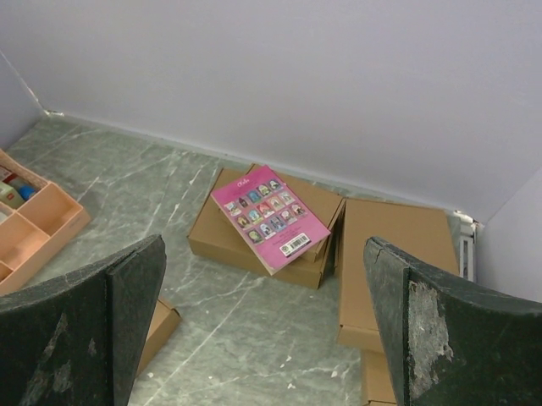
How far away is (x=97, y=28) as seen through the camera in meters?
0.660

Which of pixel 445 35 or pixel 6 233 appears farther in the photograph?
pixel 6 233

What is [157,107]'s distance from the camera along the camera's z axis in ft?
2.579

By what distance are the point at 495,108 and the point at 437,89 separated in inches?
3.73

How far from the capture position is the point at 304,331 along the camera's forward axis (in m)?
0.580

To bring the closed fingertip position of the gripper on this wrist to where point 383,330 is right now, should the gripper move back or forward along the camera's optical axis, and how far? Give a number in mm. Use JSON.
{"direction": "back", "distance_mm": 28}

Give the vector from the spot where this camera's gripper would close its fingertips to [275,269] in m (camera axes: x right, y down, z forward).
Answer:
(0.000, 0.095, 0.394)

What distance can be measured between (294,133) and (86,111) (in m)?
0.586

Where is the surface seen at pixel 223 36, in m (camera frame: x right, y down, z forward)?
(-0.096, -0.290, 0.585)

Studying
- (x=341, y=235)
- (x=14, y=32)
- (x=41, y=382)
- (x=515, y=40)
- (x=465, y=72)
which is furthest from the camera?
(x=14, y=32)

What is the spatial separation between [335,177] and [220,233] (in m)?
0.305

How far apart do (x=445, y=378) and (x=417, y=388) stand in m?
0.020

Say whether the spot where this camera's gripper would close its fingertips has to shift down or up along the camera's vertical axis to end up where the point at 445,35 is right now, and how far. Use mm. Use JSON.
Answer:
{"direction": "up", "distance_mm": 248}

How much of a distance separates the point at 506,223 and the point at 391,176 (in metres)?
0.230

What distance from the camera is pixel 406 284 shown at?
0.326ft

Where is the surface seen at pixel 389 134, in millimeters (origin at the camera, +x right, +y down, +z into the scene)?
(213, -126, 627)

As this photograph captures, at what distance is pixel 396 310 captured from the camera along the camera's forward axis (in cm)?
10.8

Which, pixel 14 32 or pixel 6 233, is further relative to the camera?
pixel 14 32

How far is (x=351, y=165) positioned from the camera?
2.377 ft

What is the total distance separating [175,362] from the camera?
55.1cm

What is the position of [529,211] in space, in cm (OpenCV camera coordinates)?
(43.1, 1.8, 56.3)

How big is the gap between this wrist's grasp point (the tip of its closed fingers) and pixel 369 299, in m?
0.389

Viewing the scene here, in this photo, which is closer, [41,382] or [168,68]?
[41,382]

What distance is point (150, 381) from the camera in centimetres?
53.5

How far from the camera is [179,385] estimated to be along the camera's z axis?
53.2cm

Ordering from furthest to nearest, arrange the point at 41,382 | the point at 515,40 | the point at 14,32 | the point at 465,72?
the point at 14,32 → the point at 465,72 → the point at 515,40 → the point at 41,382

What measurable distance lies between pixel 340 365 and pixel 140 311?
510 mm
